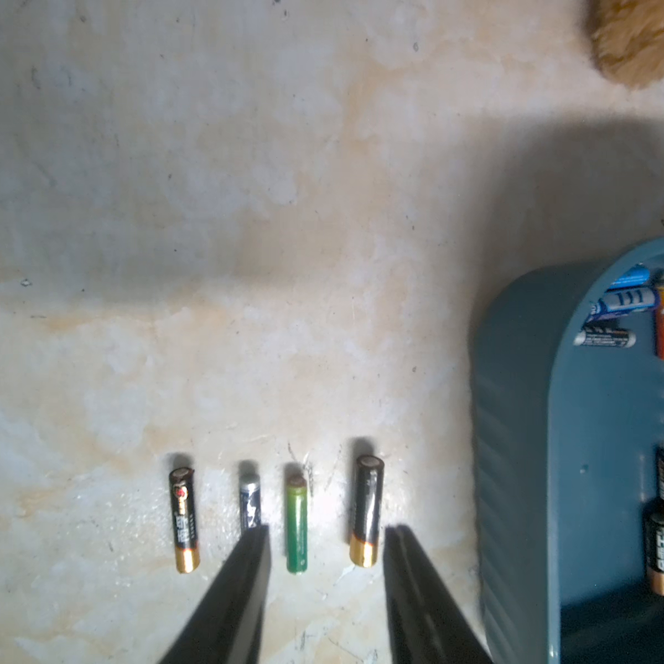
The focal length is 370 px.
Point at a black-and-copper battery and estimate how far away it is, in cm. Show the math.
Pixel: (657, 527)
Edges: (659, 511), (661, 595)
Apparent size = √((661 - 659)² + (595 - 511)²) = 84 px
Real size ≈ 5.1 cm
Distance from the camera = focal length · real size / apparent size = 370 · 5.1 / 84 = 22.5 cm
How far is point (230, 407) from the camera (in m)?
0.169
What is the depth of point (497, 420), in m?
0.165
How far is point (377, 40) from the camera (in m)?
0.160
